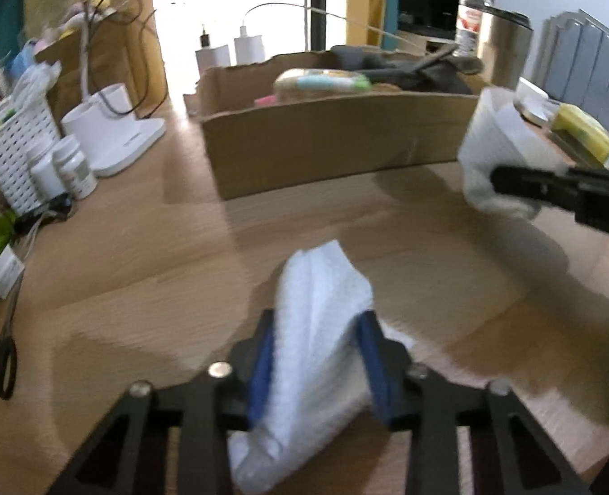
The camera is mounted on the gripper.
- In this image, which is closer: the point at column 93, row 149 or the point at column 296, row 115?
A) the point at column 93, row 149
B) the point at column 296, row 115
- B
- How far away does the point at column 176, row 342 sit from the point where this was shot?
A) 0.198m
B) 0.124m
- B
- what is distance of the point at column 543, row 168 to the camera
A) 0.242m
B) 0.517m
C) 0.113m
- C
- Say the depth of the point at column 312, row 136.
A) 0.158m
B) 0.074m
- A
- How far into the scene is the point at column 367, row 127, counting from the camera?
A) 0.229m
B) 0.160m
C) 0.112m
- B
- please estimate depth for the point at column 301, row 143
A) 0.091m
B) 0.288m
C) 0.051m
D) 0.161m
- D
